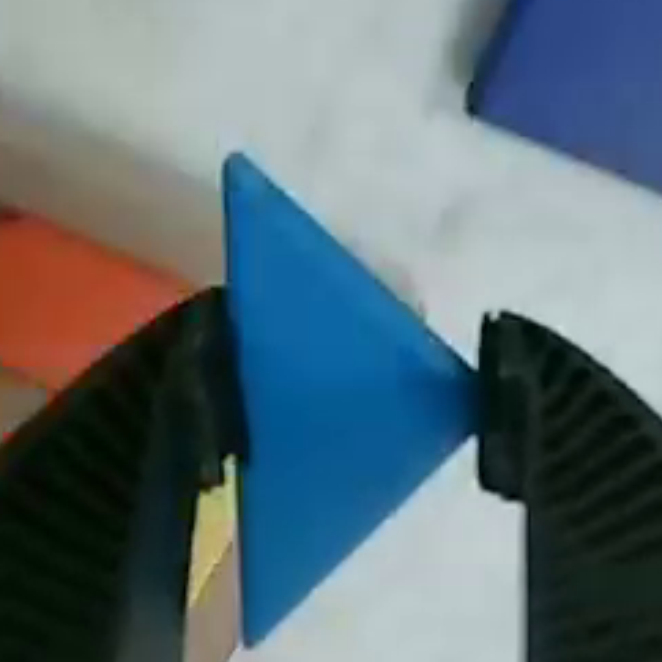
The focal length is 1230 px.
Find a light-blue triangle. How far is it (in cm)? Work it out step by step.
Position in the image: (356, 395)
Edge pixels: (243, 399), (473, 388)
Span in pixels = sqrt((473 - 243)^2 + (399 - 388)^2) = 230 px
Physical span: about 2.4 cm
Distance = focal length * physical span / span in pixels = 1230 * 2.4 / 230 = 12.8 cm
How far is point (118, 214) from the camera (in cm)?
17.0
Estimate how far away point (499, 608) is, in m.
0.208
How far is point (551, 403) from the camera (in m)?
0.112
